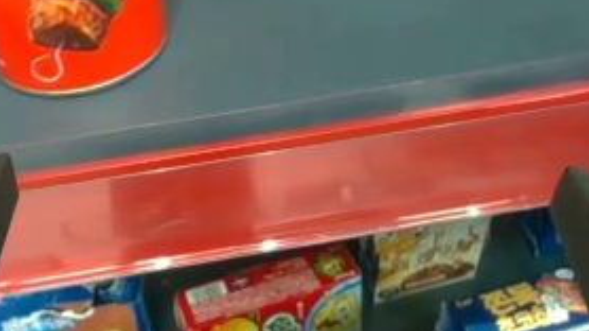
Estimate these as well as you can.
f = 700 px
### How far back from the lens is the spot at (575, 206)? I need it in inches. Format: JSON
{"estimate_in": 5}

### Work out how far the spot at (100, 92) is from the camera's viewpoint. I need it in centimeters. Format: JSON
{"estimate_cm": 23}

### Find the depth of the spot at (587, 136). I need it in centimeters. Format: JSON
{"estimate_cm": 25}

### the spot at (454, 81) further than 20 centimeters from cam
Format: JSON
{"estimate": true}

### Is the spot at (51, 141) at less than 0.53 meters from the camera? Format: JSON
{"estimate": true}

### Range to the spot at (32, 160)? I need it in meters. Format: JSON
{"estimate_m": 0.21}

